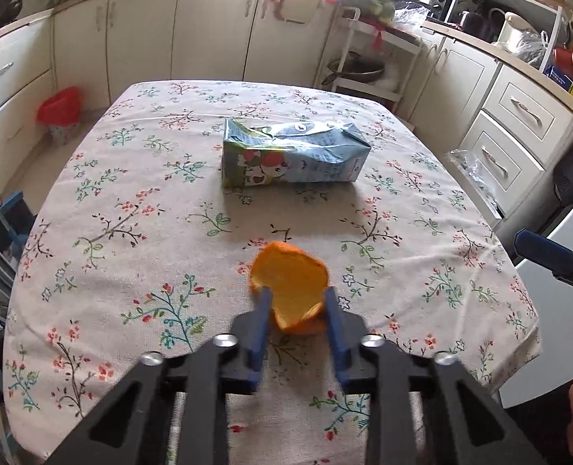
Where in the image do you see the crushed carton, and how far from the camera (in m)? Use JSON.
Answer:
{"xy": [292, 155], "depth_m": 0.177}

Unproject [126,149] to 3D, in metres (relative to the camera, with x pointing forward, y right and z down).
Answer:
(0.200, -0.163, -0.083)

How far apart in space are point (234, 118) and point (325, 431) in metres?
0.311

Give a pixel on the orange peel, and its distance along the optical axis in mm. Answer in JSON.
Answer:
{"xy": [289, 275], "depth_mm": 124}

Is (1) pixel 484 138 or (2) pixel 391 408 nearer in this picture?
(2) pixel 391 408

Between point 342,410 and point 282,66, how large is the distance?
51.27 inches

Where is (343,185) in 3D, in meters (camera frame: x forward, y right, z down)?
(0.225, 0.054, -0.045)

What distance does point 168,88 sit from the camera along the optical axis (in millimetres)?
306

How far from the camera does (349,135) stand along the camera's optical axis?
20.0 cm

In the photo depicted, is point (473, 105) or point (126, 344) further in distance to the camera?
point (473, 105)

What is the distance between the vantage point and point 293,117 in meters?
0.304

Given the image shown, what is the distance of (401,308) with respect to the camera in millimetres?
149

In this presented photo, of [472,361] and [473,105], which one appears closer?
[472,361]

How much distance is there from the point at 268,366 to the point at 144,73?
4.438 feet

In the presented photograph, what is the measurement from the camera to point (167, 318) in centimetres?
11.8

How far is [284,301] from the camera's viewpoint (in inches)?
4.60

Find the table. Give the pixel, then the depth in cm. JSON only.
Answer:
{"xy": [97, 220], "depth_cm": 14.4}

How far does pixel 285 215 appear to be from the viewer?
18.6 centimetres

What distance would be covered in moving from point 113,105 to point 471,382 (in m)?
0.434

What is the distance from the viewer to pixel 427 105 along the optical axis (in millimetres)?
836
